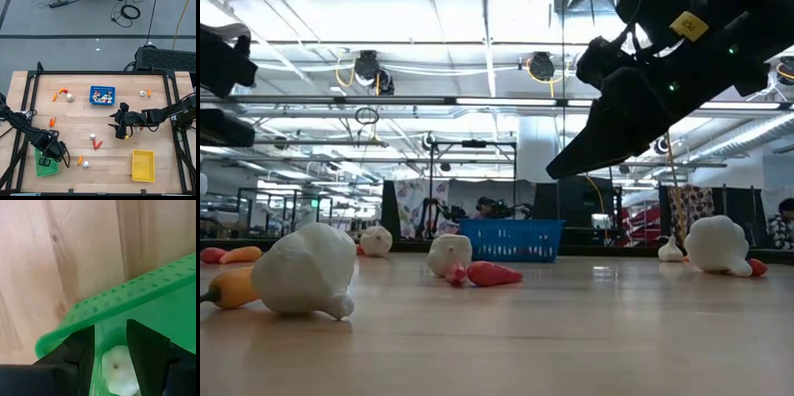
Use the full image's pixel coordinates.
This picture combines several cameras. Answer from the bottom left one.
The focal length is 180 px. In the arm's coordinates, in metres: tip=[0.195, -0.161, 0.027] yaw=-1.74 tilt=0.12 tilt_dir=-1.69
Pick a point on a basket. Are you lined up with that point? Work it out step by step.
Basket: pixel (174, 303)
Spot straight below the gripper: (101, 309)
Gap right in the image ≈ 0.060 m
Gap up in the image ≈ 0.003 m
Image right, in the arm's axes = (cos(yaw), sin(yaw)) = (cos(-1.74), sin(-1.74)) = (-0.168, -0.986)
Image up, in the arm's axes = (-sin(yaw), cos(yaw)) = (0.986, -0.168)
Move = gap right × image right + gap up × image up = 0.060 × (-0.168, -0.986) + 0.003 × (0.986, -0.168) = (-0.007, -0.060) m
Target = tip + move = (0.195, -0.161) + (-0.007, -0.060) = (0.188, -0.221) m
Length of the move = √((-0.007)² + (-0.060)²) = 0.060 m
Lined up (within 0.02 m)? 0.060 ≥ 0.02, so no
